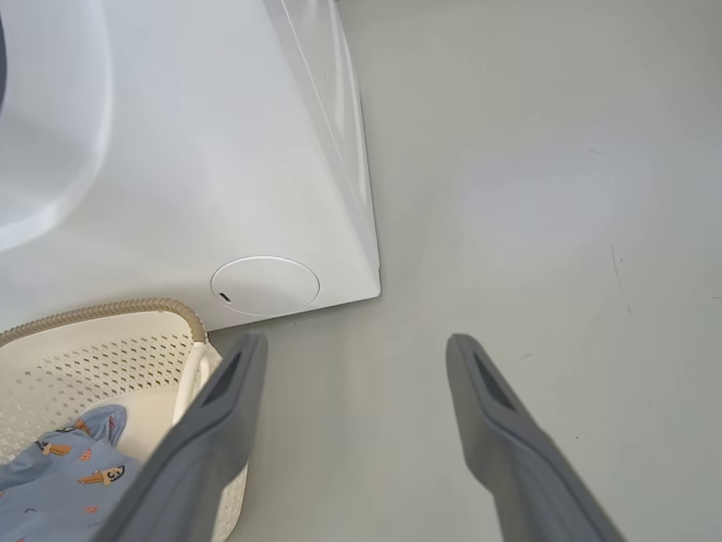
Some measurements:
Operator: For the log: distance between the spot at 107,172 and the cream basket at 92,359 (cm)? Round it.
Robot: 25 centimeters
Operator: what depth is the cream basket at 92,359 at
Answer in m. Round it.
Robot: 0.46 meters
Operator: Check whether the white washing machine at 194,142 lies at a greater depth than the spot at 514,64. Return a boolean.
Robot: false
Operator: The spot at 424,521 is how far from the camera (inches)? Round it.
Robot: 14 inches
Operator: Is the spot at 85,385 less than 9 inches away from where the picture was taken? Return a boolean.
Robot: false
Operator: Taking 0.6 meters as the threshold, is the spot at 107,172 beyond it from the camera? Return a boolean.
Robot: false
